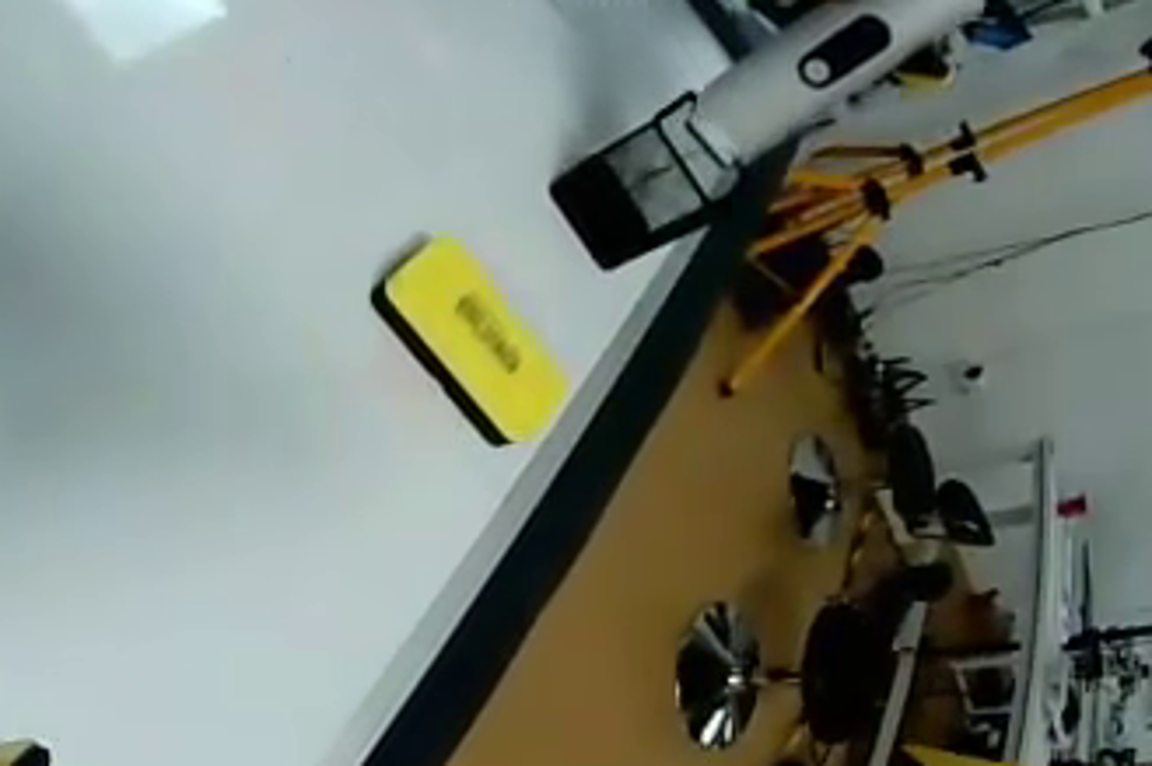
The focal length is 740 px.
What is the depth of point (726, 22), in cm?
73.5
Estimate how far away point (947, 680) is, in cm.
269.7
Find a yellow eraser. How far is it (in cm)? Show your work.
Pixel: (439, 302)
Endpoints: (408, 261), (541, 427)
Span in the image = √((541 − 408)² + (427 − 261)²) = 213 px
Actual span ≈ 11.0 cm
Depth = focal length × actual span / span in the image = 740 × 11.0 / 213 = 38.2 cm
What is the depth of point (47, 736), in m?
0.23
